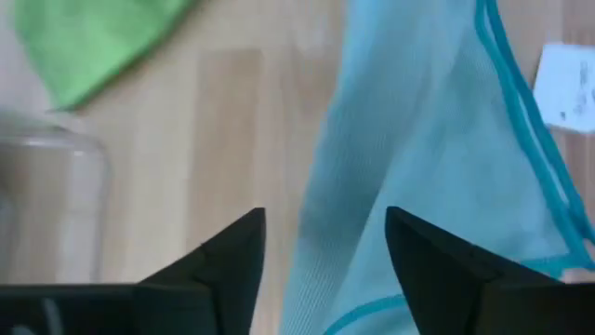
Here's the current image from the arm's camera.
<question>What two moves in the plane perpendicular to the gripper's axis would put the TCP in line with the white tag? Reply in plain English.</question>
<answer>That's 14.5cm to the right and 4.4cm up.</answer>
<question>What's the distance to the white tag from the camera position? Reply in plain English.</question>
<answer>17.4cm.</answer>
